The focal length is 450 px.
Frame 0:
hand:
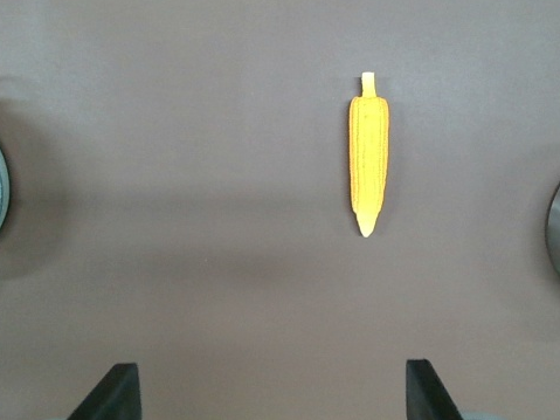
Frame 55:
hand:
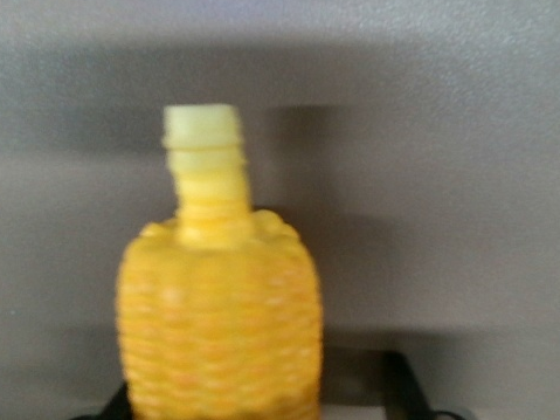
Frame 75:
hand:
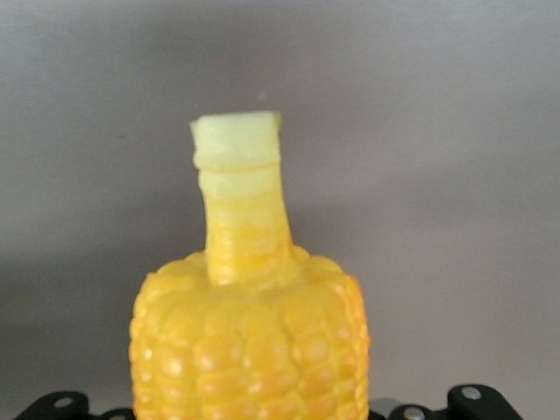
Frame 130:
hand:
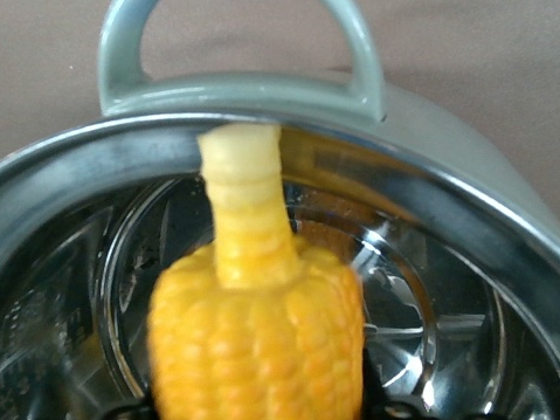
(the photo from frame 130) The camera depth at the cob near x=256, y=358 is 106 mm.
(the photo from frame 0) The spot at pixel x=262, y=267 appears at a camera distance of 646 mm.
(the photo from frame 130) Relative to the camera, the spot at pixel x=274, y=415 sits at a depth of 108 mm.
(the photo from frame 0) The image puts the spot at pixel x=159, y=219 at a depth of 651 mm.
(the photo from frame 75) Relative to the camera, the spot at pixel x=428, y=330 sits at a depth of 285 mm.
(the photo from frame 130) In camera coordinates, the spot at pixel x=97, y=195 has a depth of 120 mm.
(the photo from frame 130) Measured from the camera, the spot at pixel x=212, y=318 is 107 mm away.
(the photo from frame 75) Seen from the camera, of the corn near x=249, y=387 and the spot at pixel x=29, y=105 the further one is the spot at pixel x=29, y=105.
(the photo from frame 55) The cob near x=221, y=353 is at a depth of 101 mm.
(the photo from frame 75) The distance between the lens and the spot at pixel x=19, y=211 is 274 mm.
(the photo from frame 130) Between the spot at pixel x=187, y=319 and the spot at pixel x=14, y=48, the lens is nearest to the spot at pixel x=187, y=319.
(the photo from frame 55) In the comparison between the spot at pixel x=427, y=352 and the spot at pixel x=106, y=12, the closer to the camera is the spot at pixel x=106, y=12.
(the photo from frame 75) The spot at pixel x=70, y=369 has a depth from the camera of 330 mm.
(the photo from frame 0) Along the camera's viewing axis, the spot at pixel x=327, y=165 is 610 mm out.
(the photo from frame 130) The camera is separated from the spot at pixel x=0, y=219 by 125 mm.
